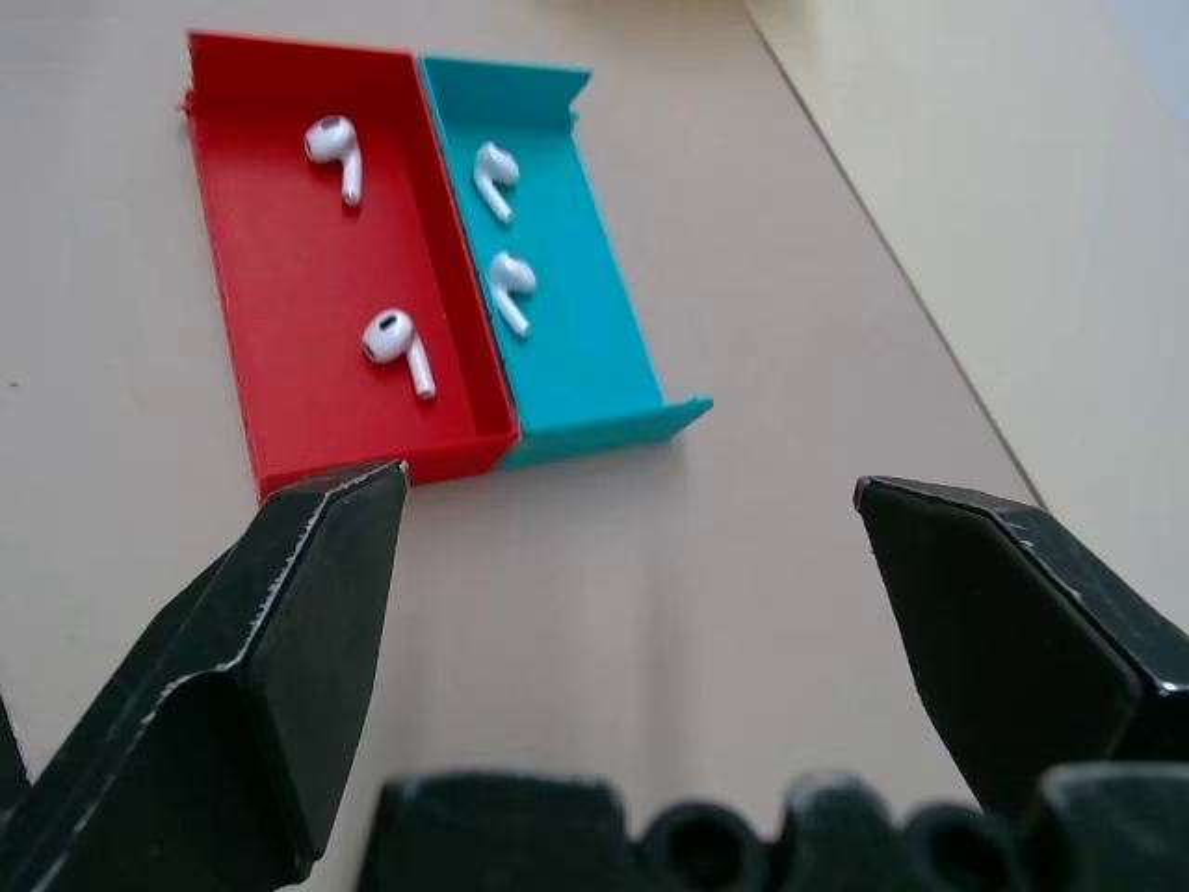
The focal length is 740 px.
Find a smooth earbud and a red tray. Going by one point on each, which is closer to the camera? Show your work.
Smooth earbud: at (496, 166), depth ≈ 28.0 cm
Red tray: at (307, 268), depth ≈ 24.5 cm
Compare the depths: 24.5 < 28.0
Closer to the camera: red tray
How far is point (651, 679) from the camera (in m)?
0.24
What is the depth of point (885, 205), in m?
0.39
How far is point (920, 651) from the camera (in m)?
0.09
